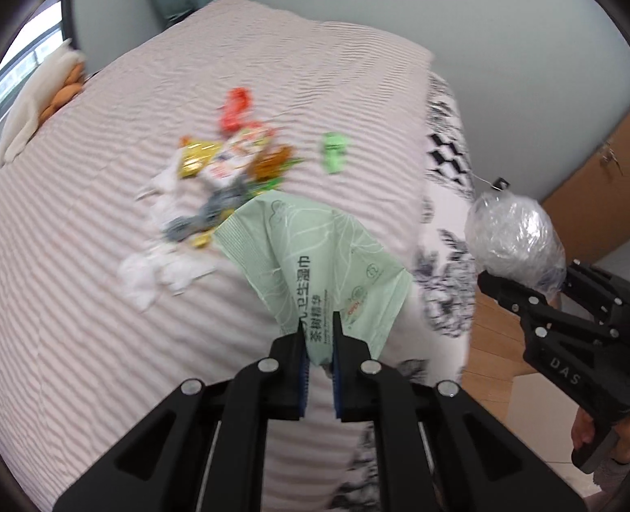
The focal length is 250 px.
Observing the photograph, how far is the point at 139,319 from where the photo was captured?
23.7 centimetres

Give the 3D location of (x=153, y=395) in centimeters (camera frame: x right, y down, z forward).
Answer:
(-17.8, 15.2, 19.9)

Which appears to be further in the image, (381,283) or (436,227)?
(436,227)

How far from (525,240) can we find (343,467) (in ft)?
1.008

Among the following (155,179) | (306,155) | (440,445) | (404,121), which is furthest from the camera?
(404,121)

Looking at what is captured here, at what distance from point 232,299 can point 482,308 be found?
1.308 meters

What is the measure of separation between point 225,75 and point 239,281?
0.535 meters

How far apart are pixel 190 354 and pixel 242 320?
7.2cm

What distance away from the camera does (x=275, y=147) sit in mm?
371

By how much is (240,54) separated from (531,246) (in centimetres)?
80.0

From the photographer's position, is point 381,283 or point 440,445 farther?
point 381,283

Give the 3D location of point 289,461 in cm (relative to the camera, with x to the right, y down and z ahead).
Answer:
(-2.7, 20.6, 18.7)

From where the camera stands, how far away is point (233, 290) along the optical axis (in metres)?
0.263

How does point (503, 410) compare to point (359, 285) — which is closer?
point (359, 285)

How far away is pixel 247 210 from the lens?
5.92 inches

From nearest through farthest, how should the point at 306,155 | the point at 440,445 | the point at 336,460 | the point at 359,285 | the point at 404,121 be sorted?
1. the point at 440,445
2. the point at 359,285
3. the point at 336,460
4. the point at 306,155
5. the point at 404,121

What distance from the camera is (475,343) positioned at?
1.007 meters

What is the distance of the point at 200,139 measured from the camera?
0.374 meters

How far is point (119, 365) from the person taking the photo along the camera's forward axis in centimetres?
20.8

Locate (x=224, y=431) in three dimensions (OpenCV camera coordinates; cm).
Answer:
(-2.2, 4.3, 4.8)

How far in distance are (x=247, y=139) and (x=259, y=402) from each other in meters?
0.349

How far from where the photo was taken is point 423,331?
1.041 feet

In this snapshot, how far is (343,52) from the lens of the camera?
600 mm
